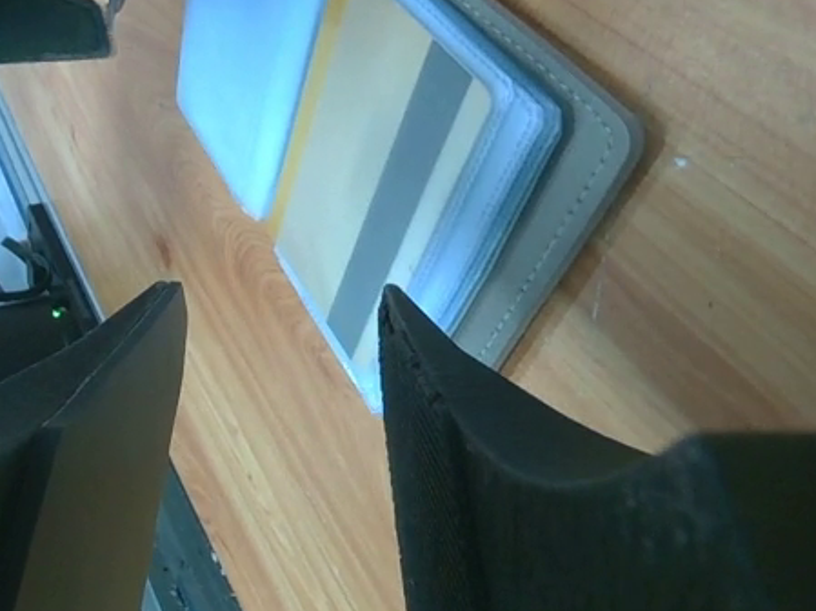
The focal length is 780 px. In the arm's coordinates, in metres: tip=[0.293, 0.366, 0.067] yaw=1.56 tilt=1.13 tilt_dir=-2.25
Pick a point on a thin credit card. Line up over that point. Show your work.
Thin credit card: pixel (395, 102)
Going straight down, the gripper lands at: (419, 267)
Gap right in the picture ≈ -0.007 m
Gap up in the picture ≈ 0.035 m
Picture right, in the arm's axes = (cos(yaw), sin(yaw)) = (cos(1.56), sin(1.56)) = (0.011, 1.000)
Picture up, in the arm's axes = (-sin(yaw), cos(yaw)) = (-1.000, 0.011)
Move = gap right × picture right + gap up × picture up = -0.007 × (0.011, 1.000) + 0.035 × (-1.000, 0.011) = (-0.035, -0.007) m
Target = tip + move = (0.293, 0.366) + (-0.035, -0.007) = (0.258, 0.359) m
Distance to move = √((-0.035)² + (-0.007)²) = 0.036 m
Lined up before moving (within 0.02 m)? 0.036 ≥ 0.02, so no
